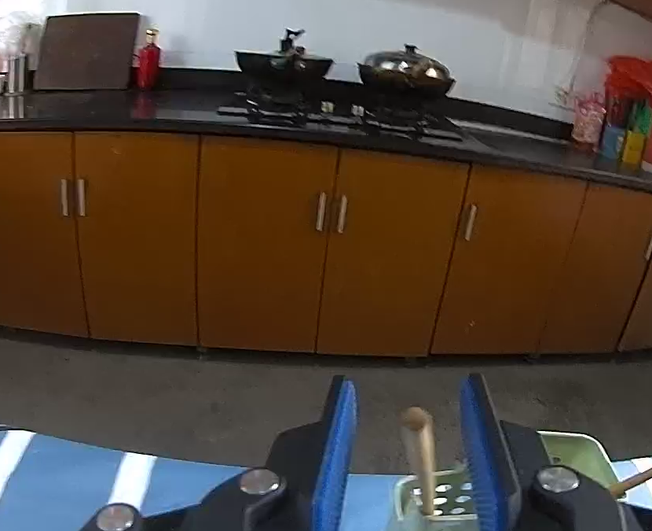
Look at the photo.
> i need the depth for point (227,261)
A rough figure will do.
1.4 m
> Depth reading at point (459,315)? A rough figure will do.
1.5 m
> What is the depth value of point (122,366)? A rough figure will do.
1.5 m
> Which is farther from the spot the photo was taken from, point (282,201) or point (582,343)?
point (582,343)
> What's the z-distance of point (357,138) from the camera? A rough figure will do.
1.3 m
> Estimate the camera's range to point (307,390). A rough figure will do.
1.5 m
